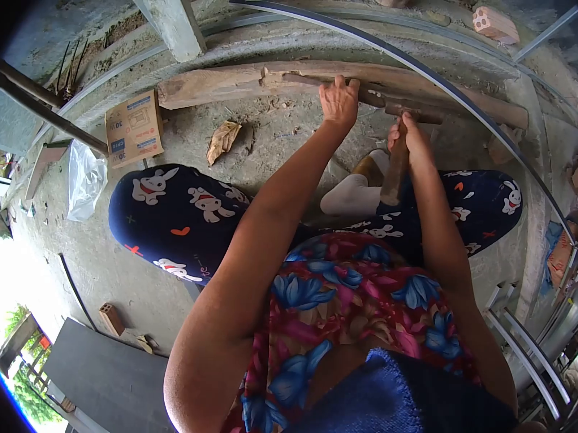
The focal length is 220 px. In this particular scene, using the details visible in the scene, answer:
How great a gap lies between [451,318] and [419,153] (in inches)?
9.90

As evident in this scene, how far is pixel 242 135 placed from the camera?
0.550 meters

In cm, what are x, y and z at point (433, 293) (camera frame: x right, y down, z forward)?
(16.1, 8.7, 20.2)

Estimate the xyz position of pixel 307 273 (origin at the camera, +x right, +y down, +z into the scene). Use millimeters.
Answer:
(20, 63, 240)

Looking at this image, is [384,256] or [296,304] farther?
[384,256]

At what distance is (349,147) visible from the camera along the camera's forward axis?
554 mm

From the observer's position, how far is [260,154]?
569 millimetres

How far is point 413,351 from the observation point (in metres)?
0.153

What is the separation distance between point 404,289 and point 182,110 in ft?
2.092

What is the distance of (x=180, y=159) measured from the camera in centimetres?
57.6

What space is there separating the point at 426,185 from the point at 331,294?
231mm

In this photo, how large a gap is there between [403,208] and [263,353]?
0.359 m

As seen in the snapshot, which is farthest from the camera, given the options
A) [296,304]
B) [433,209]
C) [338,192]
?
[338,192]

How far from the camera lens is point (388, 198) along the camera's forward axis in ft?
1.011

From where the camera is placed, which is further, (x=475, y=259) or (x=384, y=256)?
(x=475, y=259)

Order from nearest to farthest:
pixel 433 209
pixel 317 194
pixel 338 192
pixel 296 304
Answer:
pixel 296 304, pixel 433 209, pixel 338 192, pixel 317 194

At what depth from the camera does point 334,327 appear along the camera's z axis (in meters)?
0.183

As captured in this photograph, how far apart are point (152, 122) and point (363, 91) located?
0.530 m

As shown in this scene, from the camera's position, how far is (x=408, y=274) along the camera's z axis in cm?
23.3

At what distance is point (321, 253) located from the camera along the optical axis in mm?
329

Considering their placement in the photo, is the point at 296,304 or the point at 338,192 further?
the point at 338,192

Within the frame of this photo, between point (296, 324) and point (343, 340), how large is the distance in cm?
4.7

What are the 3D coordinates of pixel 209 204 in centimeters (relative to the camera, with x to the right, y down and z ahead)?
(-10.3, -1.6, 28.0)
